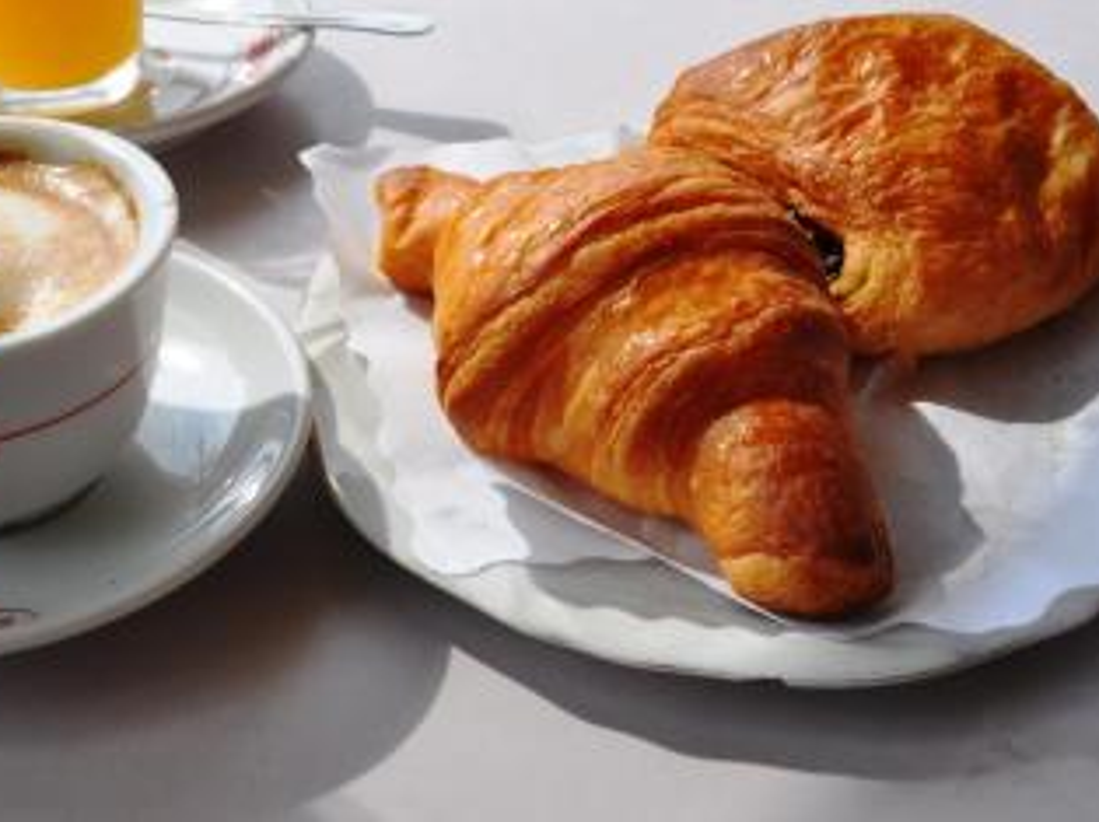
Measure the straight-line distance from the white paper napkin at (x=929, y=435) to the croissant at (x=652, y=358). Around 2.6 inches
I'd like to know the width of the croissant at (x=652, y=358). Around 2.7 inches
